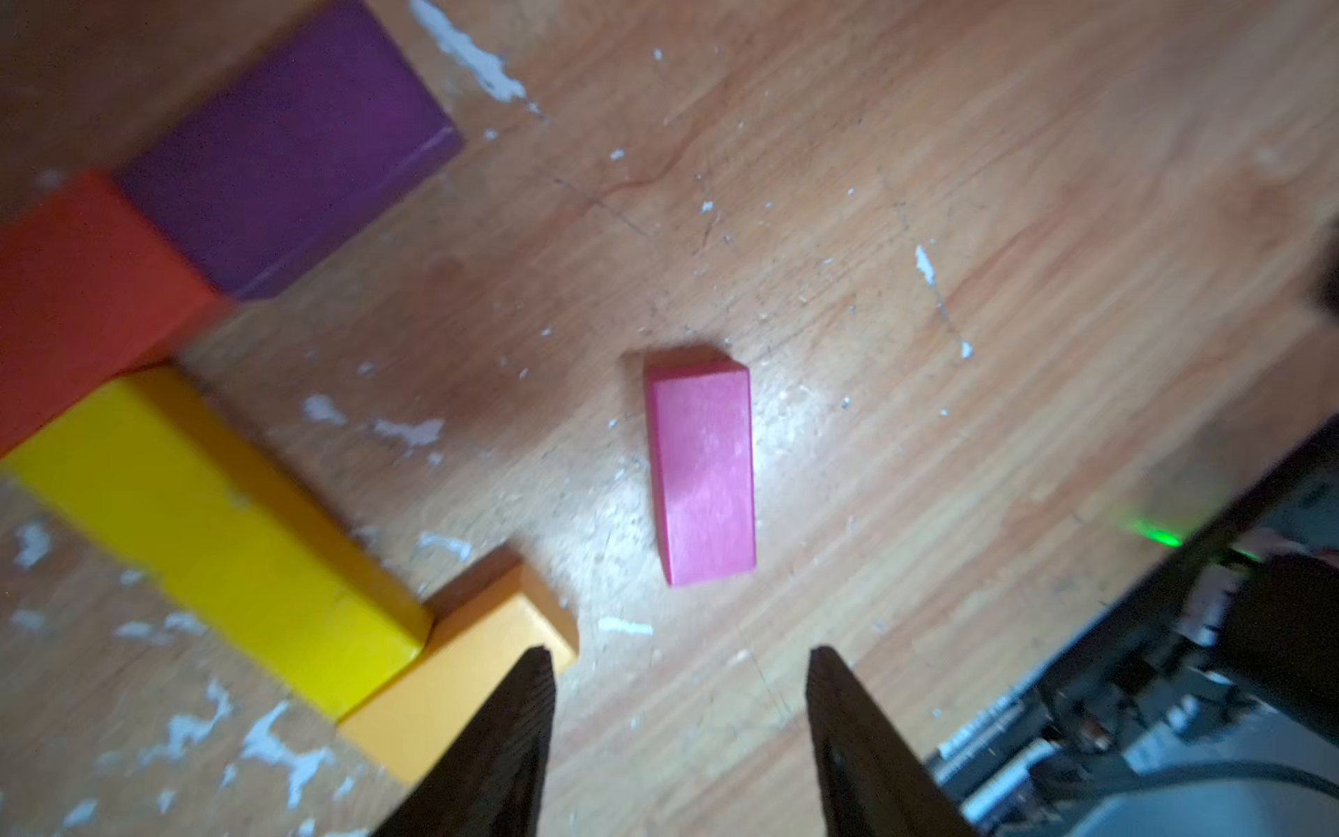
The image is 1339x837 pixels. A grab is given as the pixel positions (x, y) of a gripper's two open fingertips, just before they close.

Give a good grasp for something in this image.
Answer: [[614, 480], [771, 452]]

